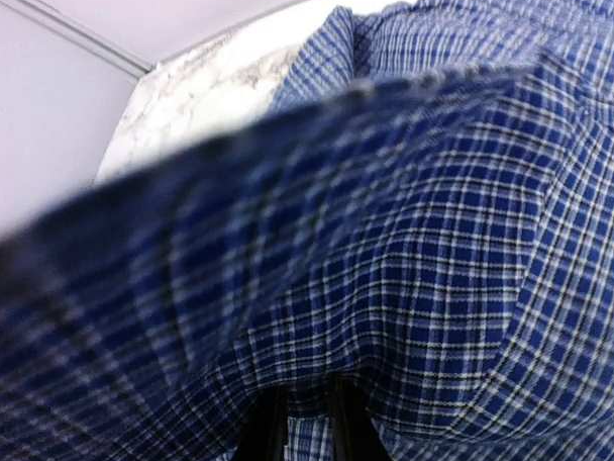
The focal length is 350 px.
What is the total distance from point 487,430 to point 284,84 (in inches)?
6.71

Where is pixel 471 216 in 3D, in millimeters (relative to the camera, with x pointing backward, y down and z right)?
(-95, -4, 48)

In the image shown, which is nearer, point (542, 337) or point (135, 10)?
point (542, 337)

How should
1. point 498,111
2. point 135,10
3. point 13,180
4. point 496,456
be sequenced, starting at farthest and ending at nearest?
point 13,180
point 135,10
point 498,111
point 496,456

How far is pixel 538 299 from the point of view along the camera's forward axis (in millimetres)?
80

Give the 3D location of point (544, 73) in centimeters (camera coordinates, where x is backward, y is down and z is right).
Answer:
(-9.1, -5.3, 8.1)

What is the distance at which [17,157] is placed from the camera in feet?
1.393

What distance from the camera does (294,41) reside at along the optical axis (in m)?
0.238

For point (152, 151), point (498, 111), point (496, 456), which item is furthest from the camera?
point (152, 151)

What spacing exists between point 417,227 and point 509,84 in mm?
58

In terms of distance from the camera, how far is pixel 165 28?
408 mm

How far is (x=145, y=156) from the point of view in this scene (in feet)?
1.163

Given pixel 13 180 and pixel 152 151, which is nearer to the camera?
pixel 152 151

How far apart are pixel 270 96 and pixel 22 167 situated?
1.599 ft

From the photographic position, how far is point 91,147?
0.517 metres

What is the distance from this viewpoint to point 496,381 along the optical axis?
7.8cm

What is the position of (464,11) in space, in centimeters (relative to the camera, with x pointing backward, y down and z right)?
(-12.6, -9.9, 7.3)

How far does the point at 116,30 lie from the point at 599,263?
2.061 feet

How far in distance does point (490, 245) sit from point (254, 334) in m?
0.072

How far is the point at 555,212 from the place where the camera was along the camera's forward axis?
8.5 cm

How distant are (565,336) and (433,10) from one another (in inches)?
5.87

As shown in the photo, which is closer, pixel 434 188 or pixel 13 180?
pixel 434 188

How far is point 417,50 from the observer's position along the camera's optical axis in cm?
13.9
